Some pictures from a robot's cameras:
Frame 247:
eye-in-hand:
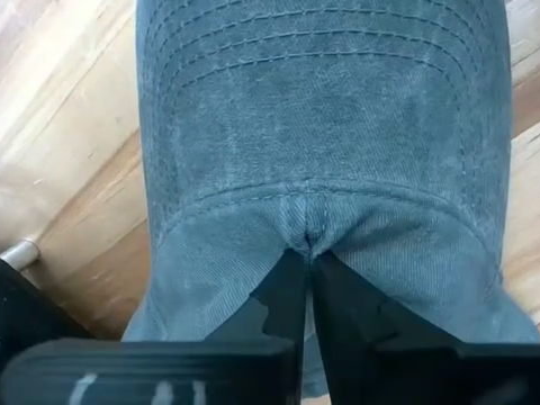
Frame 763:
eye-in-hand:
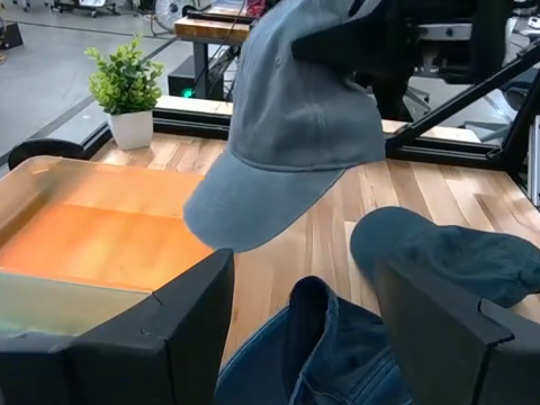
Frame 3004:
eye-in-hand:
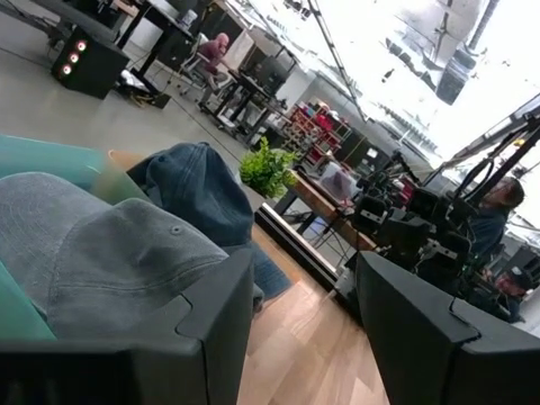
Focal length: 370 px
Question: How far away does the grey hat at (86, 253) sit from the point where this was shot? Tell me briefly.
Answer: Close to 25.5 centimetres.

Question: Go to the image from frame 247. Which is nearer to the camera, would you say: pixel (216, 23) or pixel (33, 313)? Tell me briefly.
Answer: I'd say pixel (216, 23).

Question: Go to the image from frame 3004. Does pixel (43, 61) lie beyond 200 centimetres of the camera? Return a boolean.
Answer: True

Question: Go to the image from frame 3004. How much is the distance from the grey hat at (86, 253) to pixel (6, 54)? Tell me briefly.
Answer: ~352.3 centimetres

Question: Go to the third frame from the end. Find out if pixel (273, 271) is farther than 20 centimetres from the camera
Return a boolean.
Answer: False

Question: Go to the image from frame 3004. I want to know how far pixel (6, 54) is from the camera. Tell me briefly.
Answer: Maybe 292.1 centimetres.

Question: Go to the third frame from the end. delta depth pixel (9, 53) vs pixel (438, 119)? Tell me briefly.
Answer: It's 3.9 centimetres farther away.

